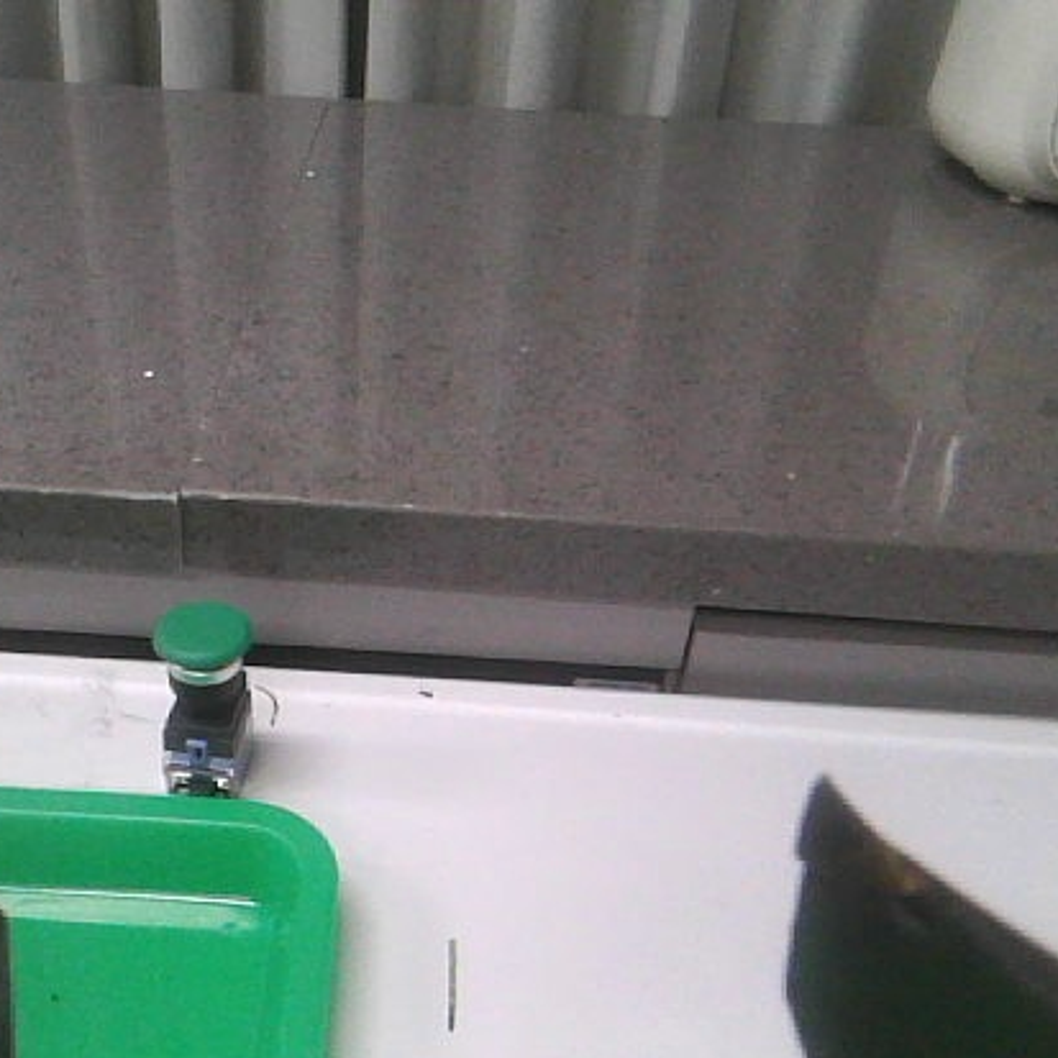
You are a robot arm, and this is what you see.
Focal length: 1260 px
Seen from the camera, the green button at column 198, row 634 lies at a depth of 19.0 in.
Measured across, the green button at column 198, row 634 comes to 1.5 in.
